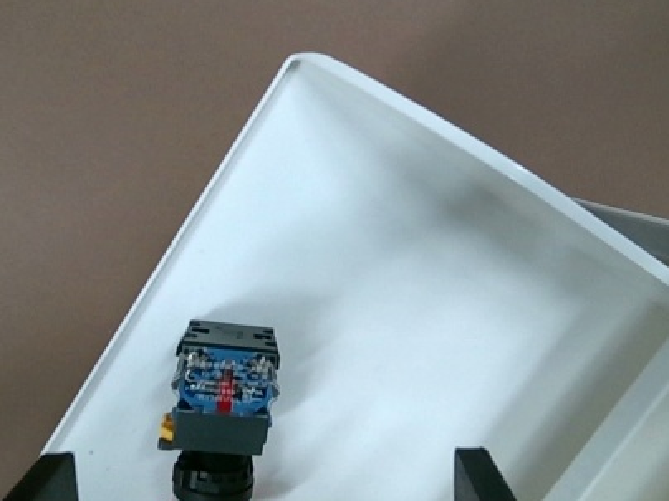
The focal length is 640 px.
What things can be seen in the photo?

A white tray holding a black and blue electrical part, a brown surface, a bit of something grey behind the tray, and two dark gripper fingers.

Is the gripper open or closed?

Open

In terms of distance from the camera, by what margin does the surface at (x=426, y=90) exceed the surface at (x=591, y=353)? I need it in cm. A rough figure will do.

12 cm

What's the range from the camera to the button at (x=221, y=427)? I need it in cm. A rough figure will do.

22 cm

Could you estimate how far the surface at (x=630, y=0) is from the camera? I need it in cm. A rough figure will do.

38 cm

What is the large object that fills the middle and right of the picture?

A white tray

